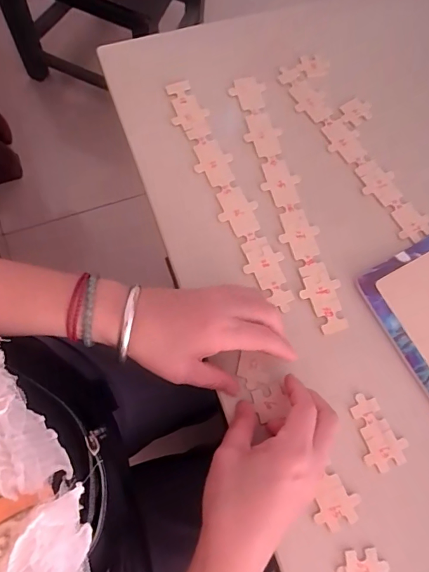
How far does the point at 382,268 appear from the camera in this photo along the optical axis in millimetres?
389

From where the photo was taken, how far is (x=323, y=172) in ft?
1.38

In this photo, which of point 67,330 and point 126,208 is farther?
point 126,208

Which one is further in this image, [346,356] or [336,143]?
[336,143]

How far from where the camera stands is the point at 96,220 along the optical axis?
96.3 cm

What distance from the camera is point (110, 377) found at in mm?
400

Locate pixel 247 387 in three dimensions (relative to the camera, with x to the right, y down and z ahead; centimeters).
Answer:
(2.7, 8.4, 35.5)

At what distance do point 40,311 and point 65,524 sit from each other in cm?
14.3

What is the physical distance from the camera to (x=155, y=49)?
44.1cm

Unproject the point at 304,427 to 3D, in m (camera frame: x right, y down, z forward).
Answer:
(0.061, 0.096, 0.291)

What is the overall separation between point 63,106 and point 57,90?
41 millimetres

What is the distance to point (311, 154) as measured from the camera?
425 millimetres

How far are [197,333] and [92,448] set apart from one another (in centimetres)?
10.2

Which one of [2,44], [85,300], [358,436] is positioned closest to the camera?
[85,300]

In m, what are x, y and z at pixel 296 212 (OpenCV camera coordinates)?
(0.077, -0.069, 0.403)

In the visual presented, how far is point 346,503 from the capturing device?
0.33m

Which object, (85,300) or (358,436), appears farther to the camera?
(358,436)

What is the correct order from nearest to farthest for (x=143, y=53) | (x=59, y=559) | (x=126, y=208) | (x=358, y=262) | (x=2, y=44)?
(x=59, y=559), (x=358, y=262), (x=143, y=53), (x=126, y=208), (x=2, y=44)

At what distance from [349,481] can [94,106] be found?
107.5 cm

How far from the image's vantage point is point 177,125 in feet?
1.38

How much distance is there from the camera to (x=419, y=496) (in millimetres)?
340

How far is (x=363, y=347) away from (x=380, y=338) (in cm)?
1.6
